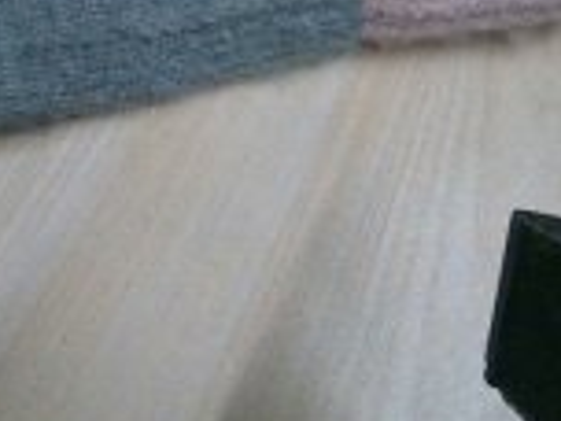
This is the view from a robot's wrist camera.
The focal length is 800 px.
Tell me the distance from the viewpoint to point x=83, y=304.
Point x=83, y=304 lies at roughly 0.125 m from the camera.
What's the z-distance of point x=116, y=42 from the camera?
Point x=116, y=42 has a depth from the camera of 0.136 m.
What's the straight distance from point x=116, y=42 over to point x=94, y=79?
As the crow flies, point x=116, y=42 to point x=94, y=79 is 0.007 m.
